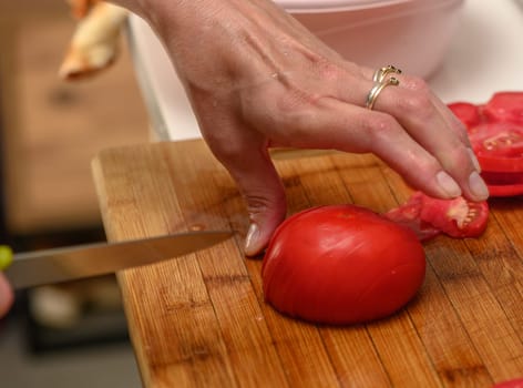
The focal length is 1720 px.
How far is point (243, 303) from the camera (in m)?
0.846
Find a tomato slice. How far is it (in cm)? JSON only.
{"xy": [441, 216], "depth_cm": 88.6}
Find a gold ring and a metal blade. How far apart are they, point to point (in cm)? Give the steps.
Gold ring: at (379, 90), depth ~ 83.2 cm
Metal blade: at (104, 257), depth ~ 81.7 cm
Offset in the image plane ~ 15.4 cm
Depth offset = 83.2 - 81.7 = 1.5 cm
Total distance = sqrt(offset in the image plane**2 + depth offset**2) = sqrt(15.4**2 + 1.5**2) = 15.5 cm
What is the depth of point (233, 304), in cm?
84.5
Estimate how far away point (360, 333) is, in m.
0.827
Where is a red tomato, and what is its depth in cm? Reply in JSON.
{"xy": [341, 265], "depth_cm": 81.6}
